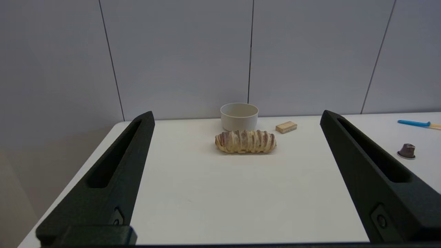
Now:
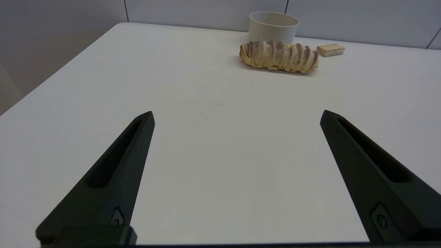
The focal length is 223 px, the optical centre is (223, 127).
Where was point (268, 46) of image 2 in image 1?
[236, 136]
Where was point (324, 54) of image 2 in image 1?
[282, 131]
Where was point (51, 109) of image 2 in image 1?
hidden
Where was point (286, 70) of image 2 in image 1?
[252, 152]
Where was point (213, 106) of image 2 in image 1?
[198, 193]
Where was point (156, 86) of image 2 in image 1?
[152, 181]
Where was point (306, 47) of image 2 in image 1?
[264, 132]
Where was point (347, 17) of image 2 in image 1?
[295, 99]
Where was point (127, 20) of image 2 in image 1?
[123, 119]
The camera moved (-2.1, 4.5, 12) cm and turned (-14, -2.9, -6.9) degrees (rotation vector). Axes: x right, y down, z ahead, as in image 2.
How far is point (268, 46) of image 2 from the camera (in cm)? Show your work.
Same point in image 1: (236, 136)
Lens distortion: small
With the camera's turn undone = (236, 136) rotated by (14, 2.9, 6.9) degrees = (250, 83)
Parallax in y = 83 − 46 = 37 px
Pixels from centre = 83 − 127 = -44 px
Depth = (focal length × move down − pixels from centre × move ahead) / parallax = (223 × 4.5 − (-44) × 12) / 37 = (1003.5 − (-528)) / 37 = 1531.5 / 37 = 41.4 cm
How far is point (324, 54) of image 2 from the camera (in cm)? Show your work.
Same point in image 1: (282, 131)
Lens distortion: small
With the camera's turn undone = (282, 131) rotated by (14, 2.9, 6.9) degrees = (298, 84)
Parallax in y = 84 − 54 = 30 px
Pixels from centre = 84 − 127 = -43 px
Depth = (focal length × move down − pixels from centre × move ahead) / parallax = (223 × 4.5 − (-43) × 12) / 30 = (1003.5 − (-516)) / 30 = 1519.5 / 30 = 50.6 cm
